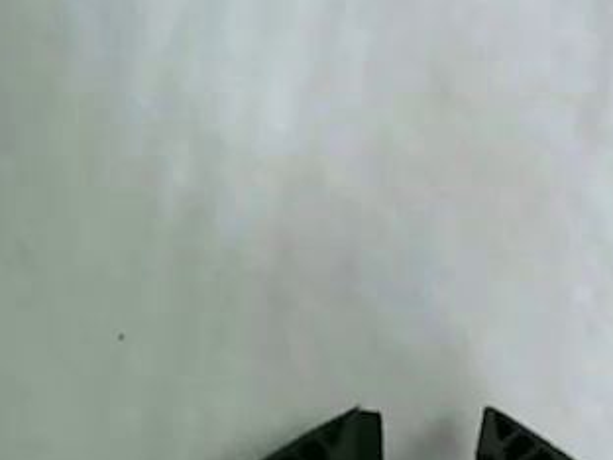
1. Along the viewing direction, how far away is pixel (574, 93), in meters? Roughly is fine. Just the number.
0.13
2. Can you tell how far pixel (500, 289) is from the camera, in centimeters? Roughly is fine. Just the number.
13
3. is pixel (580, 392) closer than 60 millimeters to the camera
no
